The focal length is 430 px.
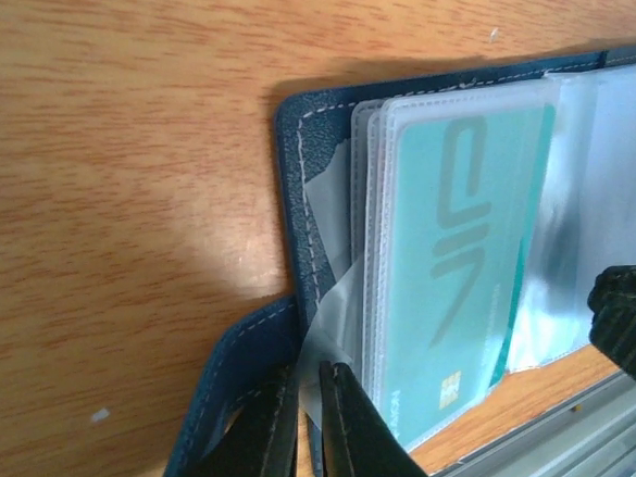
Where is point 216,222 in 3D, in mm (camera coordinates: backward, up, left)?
(-77, 3, 18)

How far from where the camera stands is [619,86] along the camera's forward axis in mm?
127

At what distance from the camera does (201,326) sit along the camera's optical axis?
8.2 cm

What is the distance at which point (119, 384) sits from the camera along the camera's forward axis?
76 millimetres

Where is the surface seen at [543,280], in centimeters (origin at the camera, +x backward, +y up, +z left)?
(-13.9, -1.4, -7.3)

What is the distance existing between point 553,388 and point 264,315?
0.162 metres

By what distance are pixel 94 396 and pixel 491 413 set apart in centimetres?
14.3

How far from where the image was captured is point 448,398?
0.393 ft

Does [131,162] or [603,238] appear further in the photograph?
[603,238]

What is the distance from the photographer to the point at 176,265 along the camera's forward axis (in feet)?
0.248

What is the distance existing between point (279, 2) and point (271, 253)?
4.6 centimetres

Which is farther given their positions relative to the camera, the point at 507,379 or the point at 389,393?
the point at 507,379

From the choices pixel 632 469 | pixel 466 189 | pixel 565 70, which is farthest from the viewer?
pixel 632 469

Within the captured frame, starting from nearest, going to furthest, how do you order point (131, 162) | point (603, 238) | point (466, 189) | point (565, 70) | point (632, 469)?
1. point (131, 162)
2. point (466, 189)
3. point (565, 70)
4. point (603, 238)
5. point (632, 469)

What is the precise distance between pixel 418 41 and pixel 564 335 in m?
0.127

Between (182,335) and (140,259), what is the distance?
0.059 feet

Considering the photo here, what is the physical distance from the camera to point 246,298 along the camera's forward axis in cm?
8.6

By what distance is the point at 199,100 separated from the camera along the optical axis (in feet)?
0.226

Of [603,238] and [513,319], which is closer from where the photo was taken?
[513,319]

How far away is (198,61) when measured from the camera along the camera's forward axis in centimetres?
6.7

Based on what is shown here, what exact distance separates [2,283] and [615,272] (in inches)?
5.66

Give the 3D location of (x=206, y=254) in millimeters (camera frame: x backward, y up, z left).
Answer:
(-78, -3, 21)

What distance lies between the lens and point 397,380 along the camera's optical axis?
102 mm
